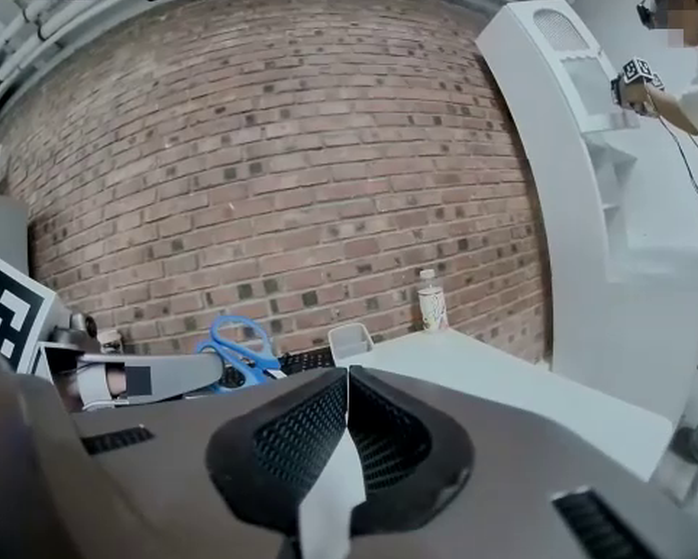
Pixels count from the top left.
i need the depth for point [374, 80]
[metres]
0.60 m

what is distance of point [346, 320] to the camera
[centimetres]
64 cm

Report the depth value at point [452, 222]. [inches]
27 in

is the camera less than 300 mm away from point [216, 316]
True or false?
false

